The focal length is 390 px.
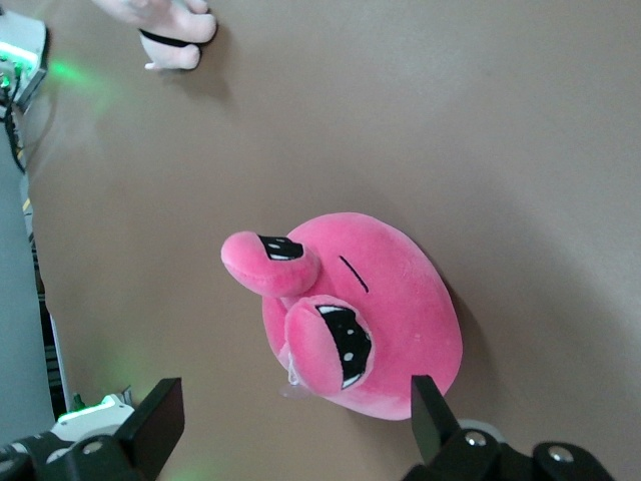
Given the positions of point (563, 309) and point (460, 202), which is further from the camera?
point (460, 202)

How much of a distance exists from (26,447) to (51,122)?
0.759 metres

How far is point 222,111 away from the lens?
56.9 cm

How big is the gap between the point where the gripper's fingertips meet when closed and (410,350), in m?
0.128

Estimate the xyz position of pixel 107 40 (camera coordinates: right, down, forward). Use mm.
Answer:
(-455, -426, 811)

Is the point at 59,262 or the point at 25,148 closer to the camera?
the point at 59,262

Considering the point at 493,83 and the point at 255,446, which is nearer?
the point at 493,83

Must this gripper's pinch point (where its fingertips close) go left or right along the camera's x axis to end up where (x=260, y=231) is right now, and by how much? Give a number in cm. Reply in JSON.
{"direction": "left", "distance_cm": 6.9}

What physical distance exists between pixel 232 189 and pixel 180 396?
41.8 cm

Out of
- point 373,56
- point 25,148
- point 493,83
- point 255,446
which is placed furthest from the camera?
point 25,148

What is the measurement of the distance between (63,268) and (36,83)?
0.549m

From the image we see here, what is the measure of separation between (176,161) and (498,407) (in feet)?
1.812

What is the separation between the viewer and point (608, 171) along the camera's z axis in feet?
0.985

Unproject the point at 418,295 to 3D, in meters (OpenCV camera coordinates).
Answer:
(0.070, 0.039, 0.285)

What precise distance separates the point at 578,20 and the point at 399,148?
181 millimetres

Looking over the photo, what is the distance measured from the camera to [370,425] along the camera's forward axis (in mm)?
386

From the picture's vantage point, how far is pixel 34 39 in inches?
38.12

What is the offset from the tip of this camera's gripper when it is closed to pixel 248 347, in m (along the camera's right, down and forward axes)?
(-0.083, 0.073, 0.324)

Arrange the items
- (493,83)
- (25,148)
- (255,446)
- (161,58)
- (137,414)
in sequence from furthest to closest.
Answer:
(25,148) > (161,58) > (255,446) > (493,83) > (137,414)

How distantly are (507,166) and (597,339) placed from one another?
0.156 m

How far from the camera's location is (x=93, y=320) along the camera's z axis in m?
0.711

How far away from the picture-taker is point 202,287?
55.0cm

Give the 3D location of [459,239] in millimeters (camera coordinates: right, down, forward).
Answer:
(126, -2, 359)

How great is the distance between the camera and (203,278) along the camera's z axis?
21.71 inches

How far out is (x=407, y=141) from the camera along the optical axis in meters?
0.399

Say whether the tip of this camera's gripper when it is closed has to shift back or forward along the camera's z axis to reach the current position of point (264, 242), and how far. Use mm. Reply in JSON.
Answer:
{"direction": "forward", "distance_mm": 90}

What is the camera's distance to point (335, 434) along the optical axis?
406 millimetres
